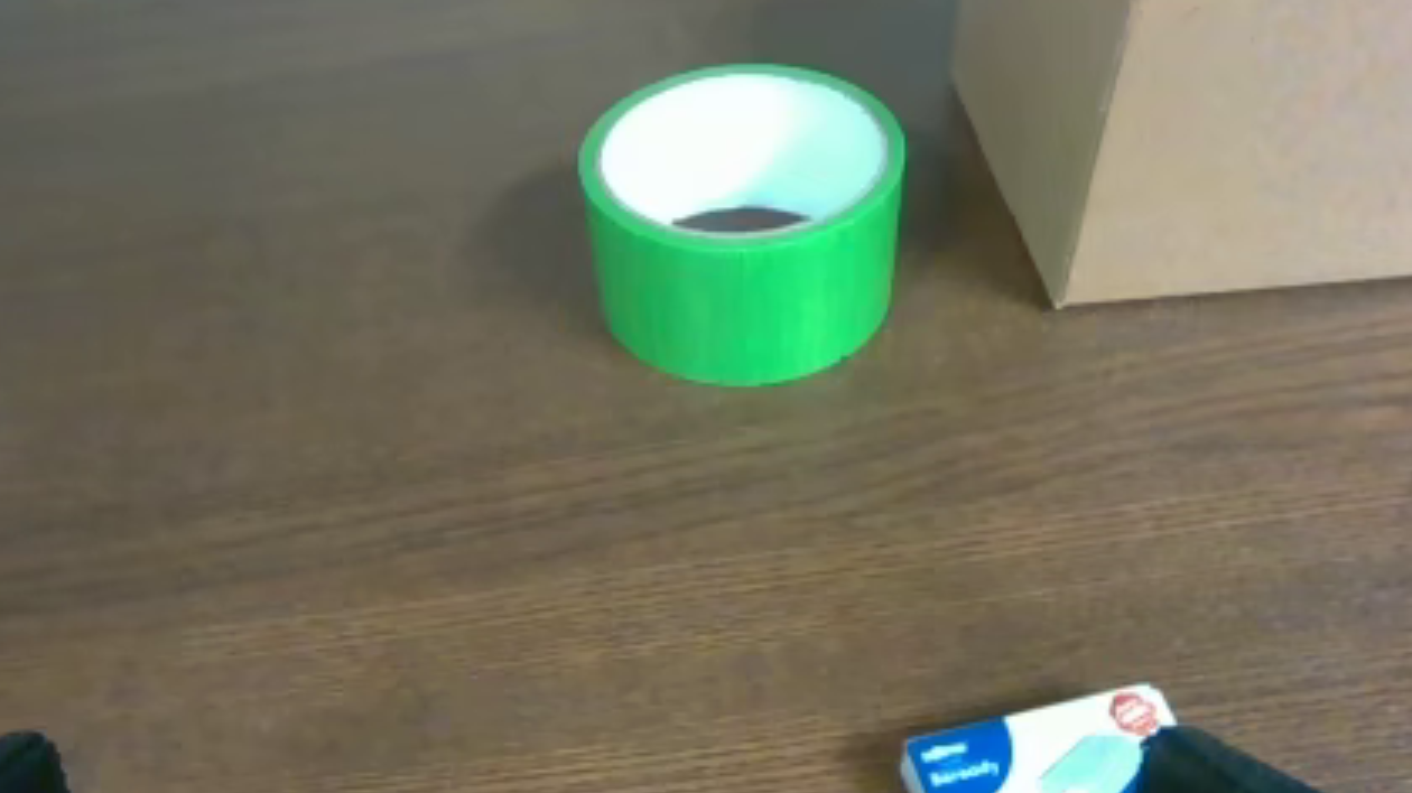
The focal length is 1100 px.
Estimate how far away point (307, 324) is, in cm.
34.9
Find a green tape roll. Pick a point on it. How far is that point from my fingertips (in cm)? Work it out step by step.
Where the fingertips would meet: at (604, 788), depth ≈ 9.5 cm
Green tape roll: at (741, 310), depth ≈ 28.9 cm
Ahead = object depth − fingertip depth = 28.9 − 9.5 = 19.4 cm
Right of the fingertips ≈ 3.4 cm
Down from the fingertips ≈ -5.8 cm
Straight-line distance = √(ahead² + right² + down²) = √(19.4² + 3.4² + (-5.8)²) = 20.5 cm
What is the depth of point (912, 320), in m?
0.320
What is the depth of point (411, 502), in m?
0.293
